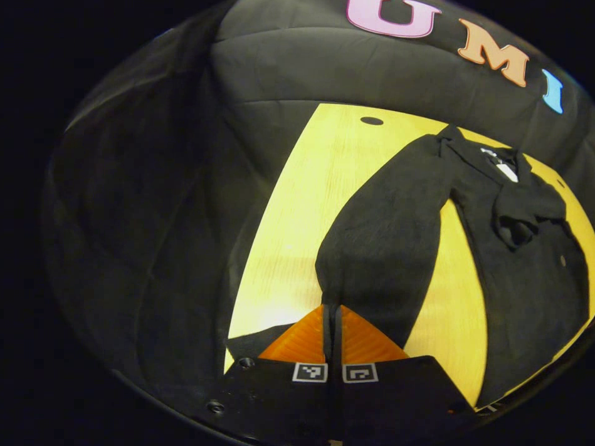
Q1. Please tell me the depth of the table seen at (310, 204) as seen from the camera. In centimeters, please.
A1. 22.6

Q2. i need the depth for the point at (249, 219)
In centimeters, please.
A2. 87.8

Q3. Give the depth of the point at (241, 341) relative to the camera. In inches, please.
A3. 4.9

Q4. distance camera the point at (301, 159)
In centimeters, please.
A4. 29.5

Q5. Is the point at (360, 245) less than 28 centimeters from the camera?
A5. Yes.

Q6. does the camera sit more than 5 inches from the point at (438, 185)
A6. Yes.

